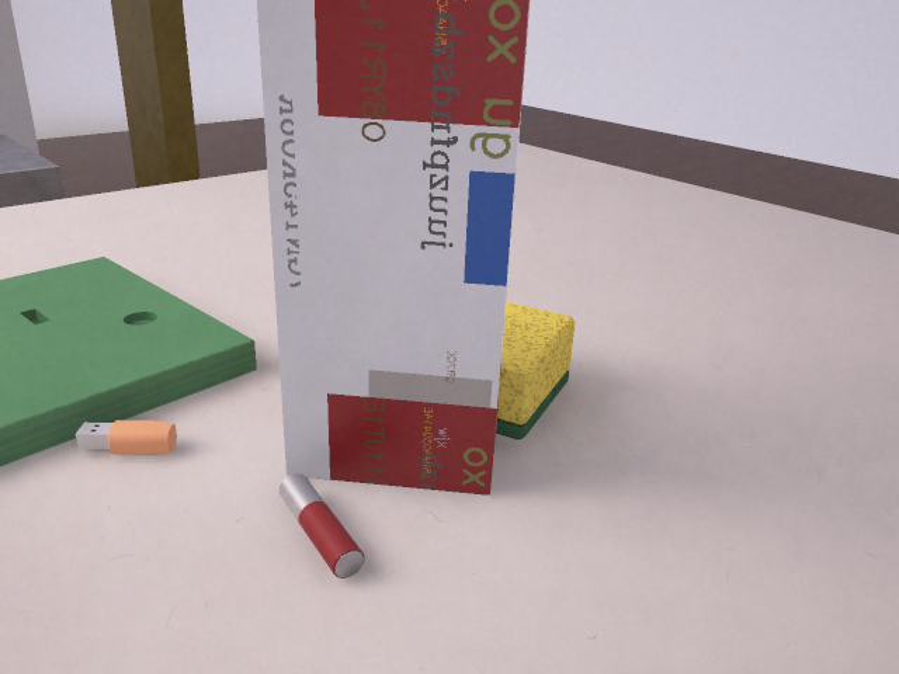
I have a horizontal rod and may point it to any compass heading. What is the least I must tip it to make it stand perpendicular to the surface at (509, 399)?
Roughly 0 degrees
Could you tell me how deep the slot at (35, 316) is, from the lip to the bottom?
Roughly 0.2 inches
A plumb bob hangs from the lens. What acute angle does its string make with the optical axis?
Roughly 64 degrees
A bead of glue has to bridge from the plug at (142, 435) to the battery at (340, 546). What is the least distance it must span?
Roughly 2.0 inches
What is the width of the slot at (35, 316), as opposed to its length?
Roughly 0.3 inches
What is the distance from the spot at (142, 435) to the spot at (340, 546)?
Roughly 3.8 inches
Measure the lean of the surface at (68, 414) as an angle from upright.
Roughly 0 degrees
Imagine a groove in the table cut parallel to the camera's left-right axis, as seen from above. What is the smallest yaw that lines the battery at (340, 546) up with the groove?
Roughly 58 degrees
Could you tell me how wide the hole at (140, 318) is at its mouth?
Roughly 0.6 inches
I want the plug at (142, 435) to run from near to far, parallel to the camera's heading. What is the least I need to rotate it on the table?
Roughly 87 degrees
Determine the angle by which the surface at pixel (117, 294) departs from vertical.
Roughly 90 degrees
